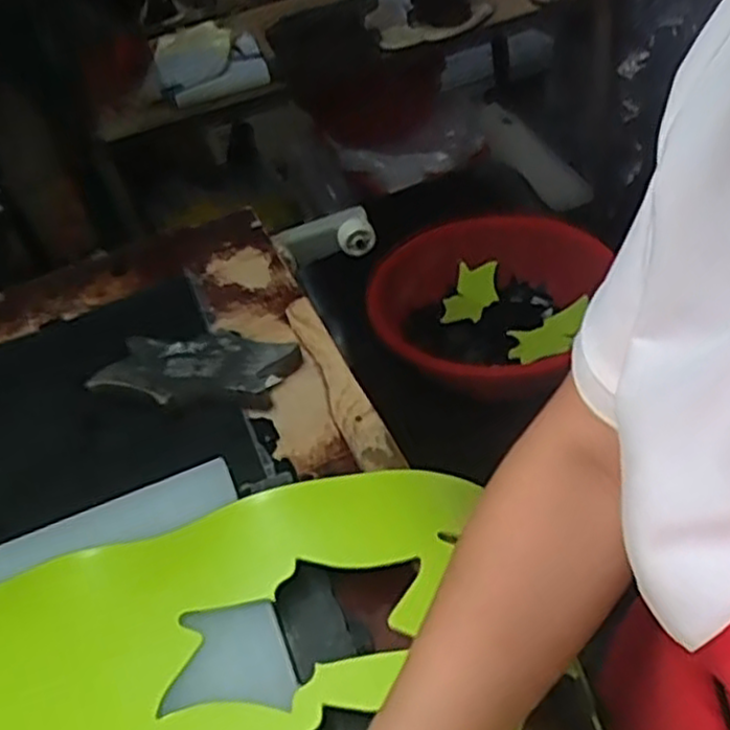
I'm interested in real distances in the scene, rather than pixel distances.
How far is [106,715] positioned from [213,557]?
0.368 feet

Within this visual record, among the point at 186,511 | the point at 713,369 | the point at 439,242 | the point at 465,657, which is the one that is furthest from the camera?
the point at 439,242

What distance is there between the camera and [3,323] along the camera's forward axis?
2.680ft

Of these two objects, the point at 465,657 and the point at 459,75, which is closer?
the point at 465,657

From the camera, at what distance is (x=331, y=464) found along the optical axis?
62.4 cm

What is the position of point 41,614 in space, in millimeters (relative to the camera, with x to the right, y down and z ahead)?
(-211, 162, 501)

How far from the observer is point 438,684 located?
35.0cm

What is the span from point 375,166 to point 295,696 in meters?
1.620

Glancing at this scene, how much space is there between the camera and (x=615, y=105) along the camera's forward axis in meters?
1.836

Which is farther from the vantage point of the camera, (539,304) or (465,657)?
(539,304)

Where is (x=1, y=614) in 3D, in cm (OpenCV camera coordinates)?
(-23.9, 16.4, 50.6)

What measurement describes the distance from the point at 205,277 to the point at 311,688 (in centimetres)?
49.4

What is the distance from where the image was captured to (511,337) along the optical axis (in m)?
1.251

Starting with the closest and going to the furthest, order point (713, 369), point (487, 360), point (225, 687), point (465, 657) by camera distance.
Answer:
point (713, 369), point (465, 657), point (225, 687), point (487, 360)

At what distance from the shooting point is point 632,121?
187.8cm

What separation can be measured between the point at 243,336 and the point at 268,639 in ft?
1.095

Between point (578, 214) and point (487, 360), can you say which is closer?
point (487, 360)

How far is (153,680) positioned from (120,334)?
365mm

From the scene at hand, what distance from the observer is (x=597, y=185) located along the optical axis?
196.5 centimetres

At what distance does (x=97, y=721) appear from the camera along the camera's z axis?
17.91 inches

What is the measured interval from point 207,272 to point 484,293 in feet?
2.112

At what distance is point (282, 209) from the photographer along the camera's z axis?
1727 mm

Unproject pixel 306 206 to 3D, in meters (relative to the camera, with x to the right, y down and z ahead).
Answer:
(-0.135, -0.370, 1.793)
